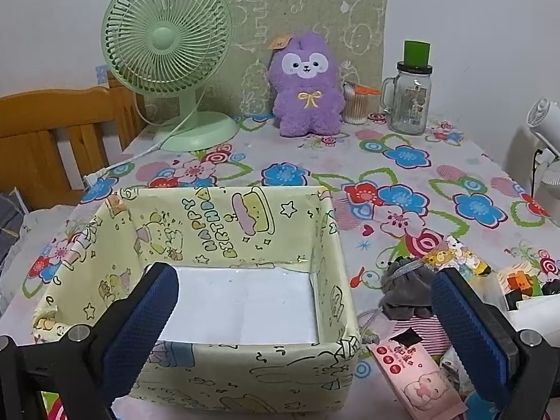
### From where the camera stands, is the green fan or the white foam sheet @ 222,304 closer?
white foam sheet

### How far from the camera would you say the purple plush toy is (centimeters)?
60.7

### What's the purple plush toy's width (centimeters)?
12.1

